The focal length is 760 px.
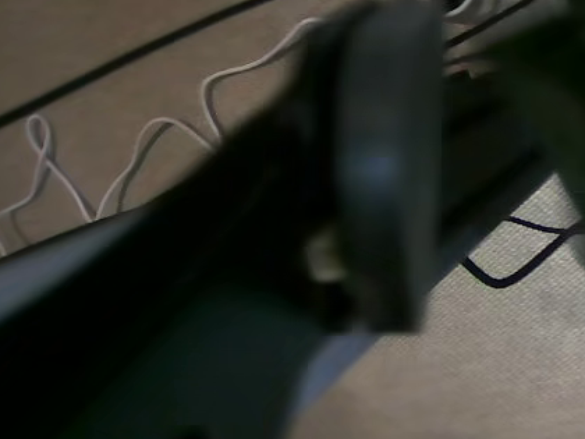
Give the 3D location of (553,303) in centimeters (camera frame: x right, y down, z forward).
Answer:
(36.7, 12.5, 106.4)

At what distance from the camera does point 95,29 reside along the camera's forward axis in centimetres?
138.2

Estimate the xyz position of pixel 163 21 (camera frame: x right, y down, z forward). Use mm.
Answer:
(-195, -316, 1299)

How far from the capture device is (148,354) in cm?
7.0

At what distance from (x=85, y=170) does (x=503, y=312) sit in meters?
0.786

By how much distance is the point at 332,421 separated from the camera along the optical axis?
1375 mm

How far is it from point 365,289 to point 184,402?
0.098ft

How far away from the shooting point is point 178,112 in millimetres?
1342

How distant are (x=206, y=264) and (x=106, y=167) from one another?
142.7 cm

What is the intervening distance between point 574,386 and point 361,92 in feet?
3.642

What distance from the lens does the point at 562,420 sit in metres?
1.122

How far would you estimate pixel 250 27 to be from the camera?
1.209 meters

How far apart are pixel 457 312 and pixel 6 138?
0.901m

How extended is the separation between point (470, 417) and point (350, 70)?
120.2cm

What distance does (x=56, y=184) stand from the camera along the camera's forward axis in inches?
61.16

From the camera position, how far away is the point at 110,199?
4.888ft

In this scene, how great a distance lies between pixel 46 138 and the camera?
152.7 cm

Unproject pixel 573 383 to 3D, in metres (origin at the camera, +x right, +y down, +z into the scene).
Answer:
(0.404, 0.247, 1.092)
